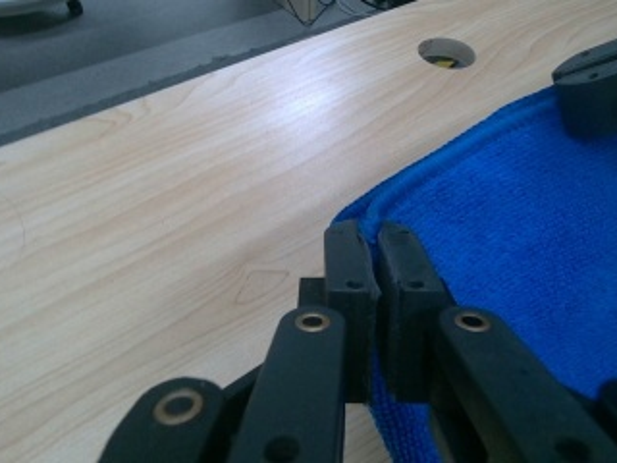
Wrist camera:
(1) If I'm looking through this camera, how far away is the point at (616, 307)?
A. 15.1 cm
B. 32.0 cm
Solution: A
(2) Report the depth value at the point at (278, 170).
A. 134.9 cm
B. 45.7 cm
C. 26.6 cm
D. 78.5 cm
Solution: C
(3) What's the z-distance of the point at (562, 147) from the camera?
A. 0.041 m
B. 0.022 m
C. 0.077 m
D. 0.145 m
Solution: D
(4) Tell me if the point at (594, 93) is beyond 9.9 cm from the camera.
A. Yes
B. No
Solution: A
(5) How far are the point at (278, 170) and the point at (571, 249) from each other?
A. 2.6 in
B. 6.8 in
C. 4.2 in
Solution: B
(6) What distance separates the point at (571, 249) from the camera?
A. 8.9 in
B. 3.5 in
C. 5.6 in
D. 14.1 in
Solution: C
